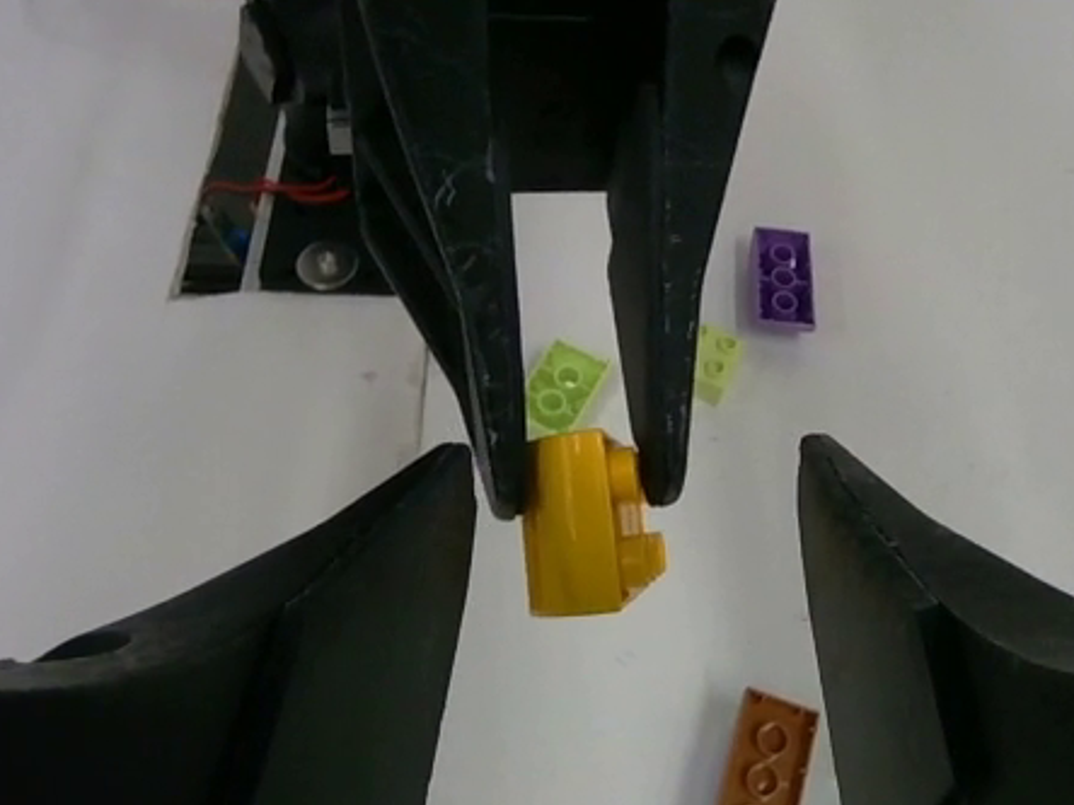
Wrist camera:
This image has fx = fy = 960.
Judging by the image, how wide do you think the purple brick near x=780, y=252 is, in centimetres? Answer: 3.3 cm
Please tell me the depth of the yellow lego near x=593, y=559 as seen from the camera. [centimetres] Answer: 16.8 cm
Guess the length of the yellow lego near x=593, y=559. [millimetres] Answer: 32 mm
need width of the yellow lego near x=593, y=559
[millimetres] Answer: 22 mm
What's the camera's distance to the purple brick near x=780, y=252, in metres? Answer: 0.528 m
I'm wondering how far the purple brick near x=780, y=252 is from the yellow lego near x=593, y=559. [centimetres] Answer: 37.7 cm
